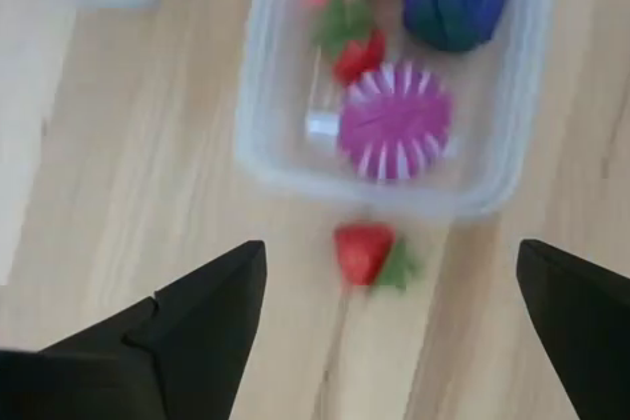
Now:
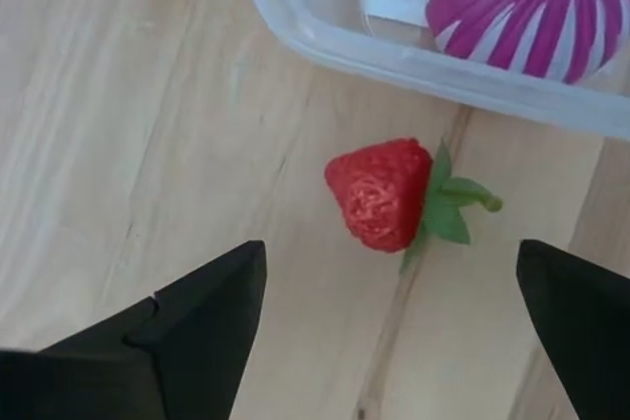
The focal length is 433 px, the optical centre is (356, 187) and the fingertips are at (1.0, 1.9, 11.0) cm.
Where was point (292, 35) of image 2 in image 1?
[260, 180]
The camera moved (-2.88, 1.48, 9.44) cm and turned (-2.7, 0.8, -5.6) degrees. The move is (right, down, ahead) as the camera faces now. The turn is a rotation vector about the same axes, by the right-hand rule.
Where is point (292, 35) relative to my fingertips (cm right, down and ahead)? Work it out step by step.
Match in image 1: (260, 180)
Lens distortion: small
Without the rotation = (260, 180) rotated by (2.7, -0.8, 5.6) degrees = (256, 150)
Parallax in y = 150 - 35 = 115 px
Pixels from centre = 150 - 187 = -37 px
Depth = (focal length · move down - pixels from centre · move ahead) / parallax = (433 · 1.48 - (-37) · 9.44) / 115 = (640.84 - (-349.28)) / 115 = 990.12 / 115 = 8.6 cm
Right of the camera = (x - centre x) · depth / focal length = (292 - 356) · 8.6 / 433 = -1.3 cm
Down from the camera = (y - centre y) · depth / focal length = (35 - 187) · 8.6 / 433 = -3.0 cm
Offset = (right, down, depth) - fingertips = (-1.3, -3.0, 8.6) - (1.0, 1.9, 11.0) = (-2.3, -4.9, -2.4) cm
Is that point where the fingertips would close? no
